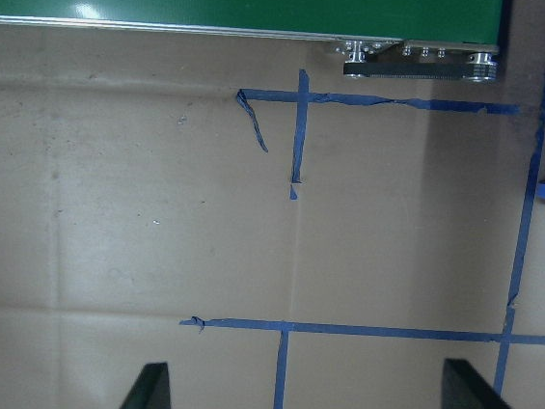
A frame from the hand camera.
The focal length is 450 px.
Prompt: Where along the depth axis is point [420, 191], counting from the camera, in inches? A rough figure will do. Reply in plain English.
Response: Along the camera's viewing axis, point [420, 191] is 18 inches out.

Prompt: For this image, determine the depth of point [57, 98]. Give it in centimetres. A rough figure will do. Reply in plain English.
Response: The camera sees point [57, 98] at a depth of 44 centimetres.

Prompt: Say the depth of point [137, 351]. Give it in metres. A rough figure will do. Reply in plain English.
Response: The z-distance from the camera to point [137, 351] is 0.49 metres.

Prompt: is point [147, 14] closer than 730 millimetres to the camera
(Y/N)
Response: Y

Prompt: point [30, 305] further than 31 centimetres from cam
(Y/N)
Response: Y

